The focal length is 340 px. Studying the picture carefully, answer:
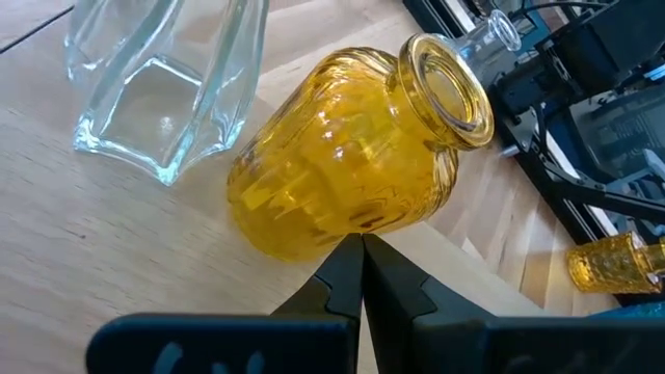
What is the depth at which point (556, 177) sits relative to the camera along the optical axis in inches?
18.04

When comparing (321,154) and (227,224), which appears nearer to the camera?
(321,154)

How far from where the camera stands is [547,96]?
41.0 cm

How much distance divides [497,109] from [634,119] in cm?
215.4

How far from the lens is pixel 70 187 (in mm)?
114

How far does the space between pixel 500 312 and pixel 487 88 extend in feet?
0.995

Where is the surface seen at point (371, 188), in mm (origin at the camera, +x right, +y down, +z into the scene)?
(12, 0, 109)

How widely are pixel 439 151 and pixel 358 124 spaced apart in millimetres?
27

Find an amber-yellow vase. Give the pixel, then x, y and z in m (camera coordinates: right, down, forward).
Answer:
(344, 176), at (0.003, -0.004, 0.109)

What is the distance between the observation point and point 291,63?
270mm

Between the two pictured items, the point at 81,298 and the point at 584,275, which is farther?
the point at 584,275

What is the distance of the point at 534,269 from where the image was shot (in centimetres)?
38.3

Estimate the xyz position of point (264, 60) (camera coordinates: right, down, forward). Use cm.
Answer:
(-5.3, -9.7, 25.3)

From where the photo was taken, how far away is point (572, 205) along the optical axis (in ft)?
1.555

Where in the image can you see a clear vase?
[166,83]

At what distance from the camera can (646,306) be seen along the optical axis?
8.24 inches

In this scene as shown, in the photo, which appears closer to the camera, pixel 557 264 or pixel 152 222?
pixel 152 222

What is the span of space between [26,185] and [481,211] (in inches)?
14.19

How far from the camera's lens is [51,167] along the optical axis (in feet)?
0.370
